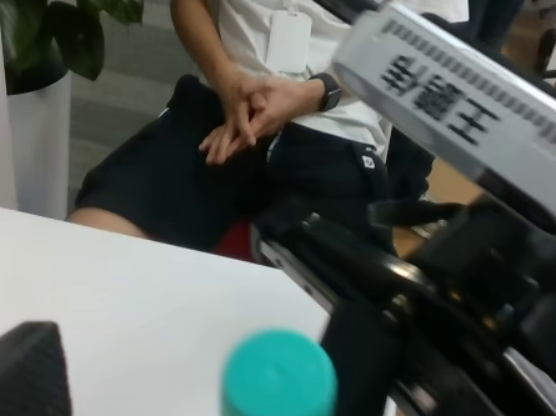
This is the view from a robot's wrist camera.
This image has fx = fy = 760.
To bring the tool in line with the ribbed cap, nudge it left.
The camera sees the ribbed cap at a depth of 13.6 centimeters.
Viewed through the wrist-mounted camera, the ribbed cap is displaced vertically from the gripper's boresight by 1.1 centimeters down.
